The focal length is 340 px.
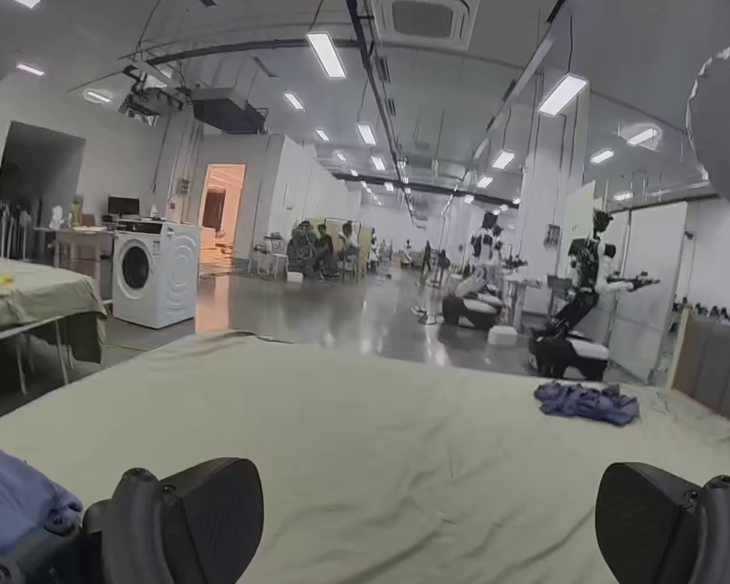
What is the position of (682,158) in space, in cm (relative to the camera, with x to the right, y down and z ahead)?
(774.1, -363.0, 538.7)

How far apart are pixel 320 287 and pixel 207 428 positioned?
18.334 feet

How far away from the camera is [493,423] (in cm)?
73.2

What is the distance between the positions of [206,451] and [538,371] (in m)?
2.77

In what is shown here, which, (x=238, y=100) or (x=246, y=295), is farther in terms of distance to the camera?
(x=238, y=100)

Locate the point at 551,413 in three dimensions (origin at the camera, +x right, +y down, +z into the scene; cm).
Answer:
(50.9, 34.2, 79.1)

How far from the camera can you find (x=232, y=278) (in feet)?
19.55

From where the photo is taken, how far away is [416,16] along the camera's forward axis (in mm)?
2663

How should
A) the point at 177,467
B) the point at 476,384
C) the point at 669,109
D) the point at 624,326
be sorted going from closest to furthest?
the point at 177,467 → the point at 476,384 → the point at 624,326 → the point at 669,109

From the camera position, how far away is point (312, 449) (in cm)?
57.3

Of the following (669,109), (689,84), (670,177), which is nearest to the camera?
(689,84)

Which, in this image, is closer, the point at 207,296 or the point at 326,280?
the point at 207,296

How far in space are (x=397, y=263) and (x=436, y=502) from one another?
284.33 inches

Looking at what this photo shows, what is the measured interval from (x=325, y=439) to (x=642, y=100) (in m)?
8.09

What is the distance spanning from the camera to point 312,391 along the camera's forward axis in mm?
829

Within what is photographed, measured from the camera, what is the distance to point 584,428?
2.297ft

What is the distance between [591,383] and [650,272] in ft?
7.71

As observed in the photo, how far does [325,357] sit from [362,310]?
11.497 feet

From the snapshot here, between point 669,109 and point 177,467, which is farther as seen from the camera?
point 669,109

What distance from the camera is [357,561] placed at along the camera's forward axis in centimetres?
32.4

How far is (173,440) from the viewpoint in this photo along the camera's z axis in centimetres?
52.0

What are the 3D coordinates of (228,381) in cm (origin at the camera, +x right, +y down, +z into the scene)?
(-35.8, 22.2, 81.4)

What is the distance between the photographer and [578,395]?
818 millimetres
